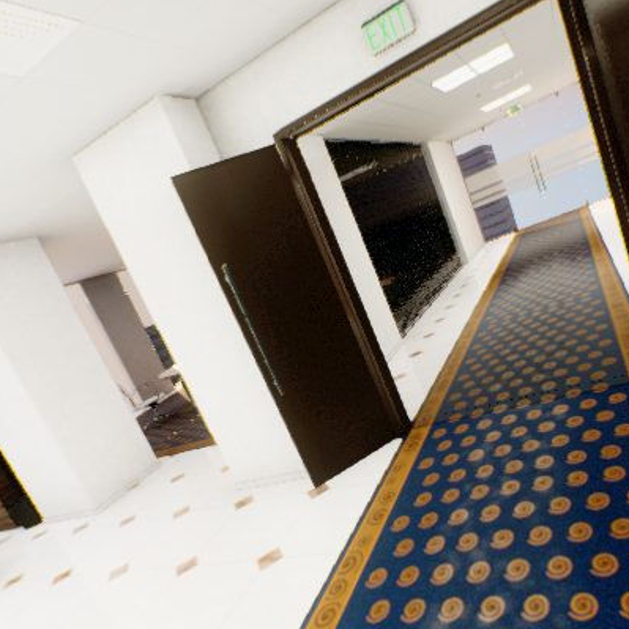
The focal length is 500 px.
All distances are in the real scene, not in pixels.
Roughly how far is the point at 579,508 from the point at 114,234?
3.78 metres

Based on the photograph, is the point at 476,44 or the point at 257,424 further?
the point at 476,44

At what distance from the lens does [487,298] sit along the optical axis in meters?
7.64

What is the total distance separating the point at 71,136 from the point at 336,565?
131 inches

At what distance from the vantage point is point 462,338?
6.12 meters

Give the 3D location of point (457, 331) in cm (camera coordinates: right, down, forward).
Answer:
(191, 25, 654)

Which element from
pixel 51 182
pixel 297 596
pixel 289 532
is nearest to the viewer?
pixel 297 596

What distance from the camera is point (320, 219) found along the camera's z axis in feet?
12.8

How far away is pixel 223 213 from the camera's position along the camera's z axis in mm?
3645

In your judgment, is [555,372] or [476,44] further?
[476,44]

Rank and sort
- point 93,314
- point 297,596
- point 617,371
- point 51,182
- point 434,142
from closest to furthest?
point 297,596
point 617,371
point 51,182
point 93,314
point 434,142

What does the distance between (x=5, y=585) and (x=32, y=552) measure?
576mm

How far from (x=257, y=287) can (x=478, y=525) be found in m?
2.17

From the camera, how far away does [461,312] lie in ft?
24.7

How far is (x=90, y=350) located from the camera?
6.06m

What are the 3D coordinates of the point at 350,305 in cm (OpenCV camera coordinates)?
(29, -5, 393)

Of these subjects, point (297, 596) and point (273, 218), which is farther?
point (273, 218)

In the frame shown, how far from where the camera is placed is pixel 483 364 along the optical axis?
4882 mm

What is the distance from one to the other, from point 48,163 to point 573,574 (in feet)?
14.1

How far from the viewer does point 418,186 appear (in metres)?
11.0

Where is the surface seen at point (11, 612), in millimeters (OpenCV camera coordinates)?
(-2389, 2379, 3954)

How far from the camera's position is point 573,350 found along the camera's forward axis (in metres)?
4.27

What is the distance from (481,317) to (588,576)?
198 inches
